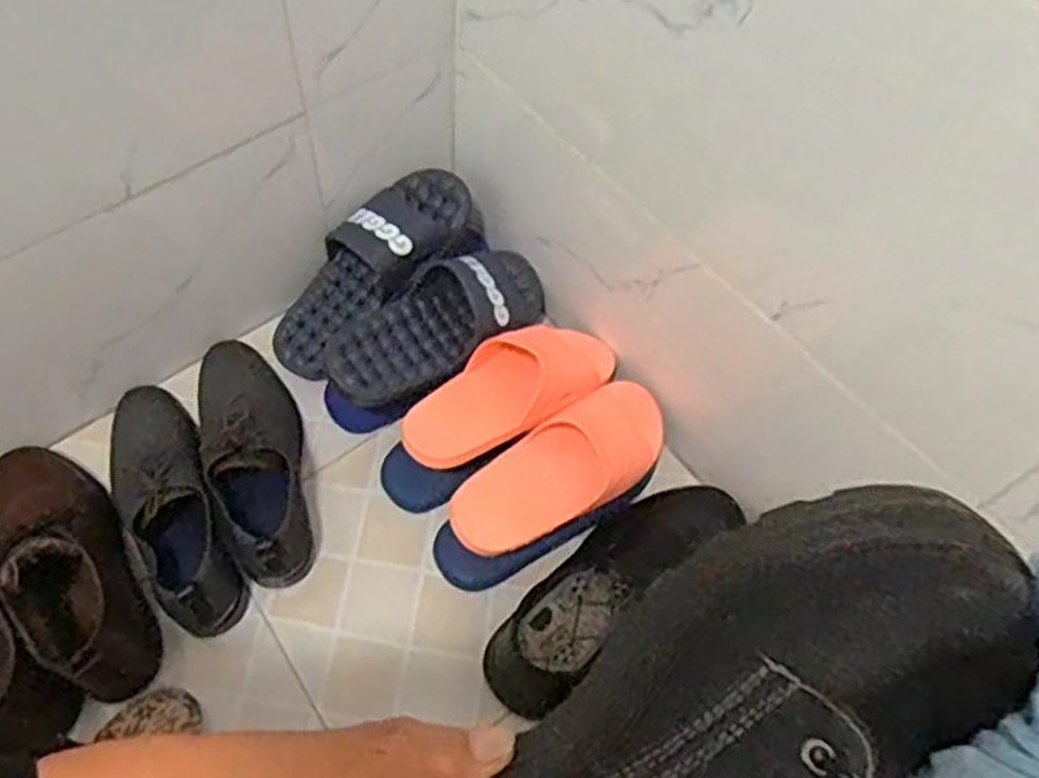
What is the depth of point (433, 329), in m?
0.83
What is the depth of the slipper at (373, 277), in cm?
90.9
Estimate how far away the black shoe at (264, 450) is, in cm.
84.7
